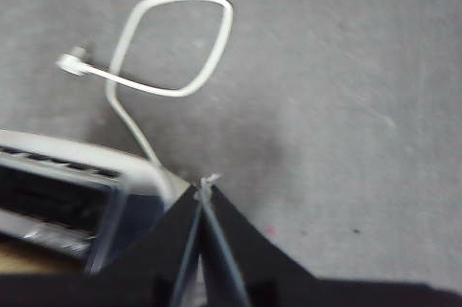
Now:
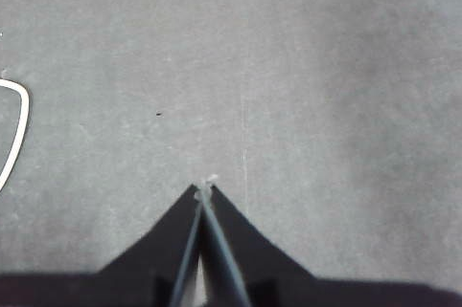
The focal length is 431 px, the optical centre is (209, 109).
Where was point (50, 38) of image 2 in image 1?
out of view
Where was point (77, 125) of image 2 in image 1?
[268, 33]
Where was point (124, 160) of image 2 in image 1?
[306, 63]
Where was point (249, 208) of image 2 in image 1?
[423, 111]
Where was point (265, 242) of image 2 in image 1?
on the gripper
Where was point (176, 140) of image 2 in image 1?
[356, 49]
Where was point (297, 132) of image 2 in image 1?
out of view
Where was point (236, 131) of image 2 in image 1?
[416, 44]
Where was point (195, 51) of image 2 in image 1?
out of view
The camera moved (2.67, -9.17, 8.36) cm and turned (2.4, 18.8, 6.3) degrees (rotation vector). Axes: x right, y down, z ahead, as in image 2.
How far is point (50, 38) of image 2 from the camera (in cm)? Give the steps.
Match in image 1: out of view, so can't triangulate
Depth ≈ 52.2 cm
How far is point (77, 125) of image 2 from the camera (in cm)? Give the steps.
Match in image 1: (268, 33)
Lens distortion: small
With the camera's turn undone = (268, 33) rotated by (-2.4, -18.8, -6.3) degrees = (118, 53)
Disparity in y = 53 - 125 = -72 px
Pixels from centre = 53 - 109 = -56 px
Depth = (focal length · move down - pixels from centre · move ahead) / disparity = (431 · (-9.17) - (-56) · 8.36) / (-72) = (-3952.27 - (-468.16)) / (-72) = -3484.11 / (-72) = 48.4 cm
